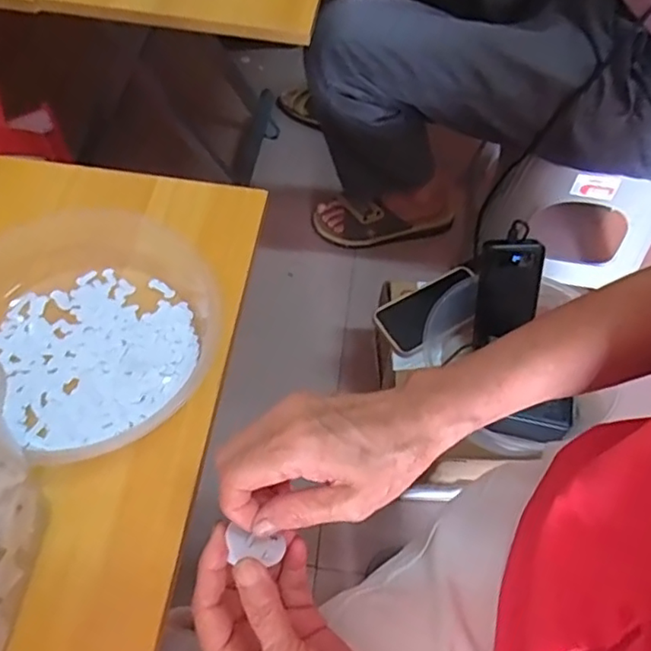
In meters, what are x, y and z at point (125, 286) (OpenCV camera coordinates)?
(-0.151, -0.029, 0.449)

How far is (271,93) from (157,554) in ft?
3.537

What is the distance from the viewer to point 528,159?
84.9 cm

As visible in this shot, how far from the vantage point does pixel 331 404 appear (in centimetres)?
30.8

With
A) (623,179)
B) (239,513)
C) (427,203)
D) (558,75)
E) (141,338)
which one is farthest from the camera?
(427,203)

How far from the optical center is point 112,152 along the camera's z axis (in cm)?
111.2

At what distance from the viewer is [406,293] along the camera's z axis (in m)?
0.849

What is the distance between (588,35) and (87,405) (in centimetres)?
71.1

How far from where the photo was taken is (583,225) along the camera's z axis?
3.943 feet

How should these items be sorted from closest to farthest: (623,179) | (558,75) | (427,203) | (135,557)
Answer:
(135,557), (558,75), (623,179), (427,203)

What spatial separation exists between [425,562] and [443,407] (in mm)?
144

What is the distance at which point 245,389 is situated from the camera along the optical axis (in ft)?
3.227

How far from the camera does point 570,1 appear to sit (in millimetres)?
825

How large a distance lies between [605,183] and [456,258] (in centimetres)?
32.4

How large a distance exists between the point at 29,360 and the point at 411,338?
0.503 meters

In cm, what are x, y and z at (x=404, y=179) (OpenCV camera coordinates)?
(13.4, -24.6, 100.6)

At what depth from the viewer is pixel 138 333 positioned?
1.393 feet

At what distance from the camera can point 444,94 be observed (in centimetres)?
73.7

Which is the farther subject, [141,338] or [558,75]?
[558,75]

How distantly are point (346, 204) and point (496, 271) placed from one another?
437 millimetres

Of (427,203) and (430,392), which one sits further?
(427,203)

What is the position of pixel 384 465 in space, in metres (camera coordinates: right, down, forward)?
(0.030, 0.070, 0.300)

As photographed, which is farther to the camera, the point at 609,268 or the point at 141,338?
the point at 609,268
